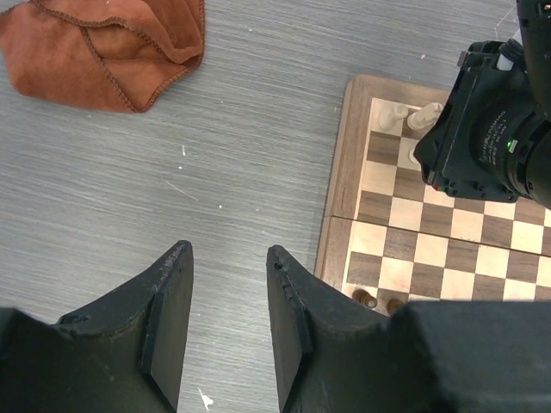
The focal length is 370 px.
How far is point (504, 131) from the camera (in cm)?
20.7
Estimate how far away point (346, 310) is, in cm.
7.8
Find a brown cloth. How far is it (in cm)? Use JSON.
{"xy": [95, 52], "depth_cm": 33.7}
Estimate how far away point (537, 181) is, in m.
0.183
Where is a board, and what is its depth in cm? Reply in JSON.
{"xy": [417, 244], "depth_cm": 35.3}
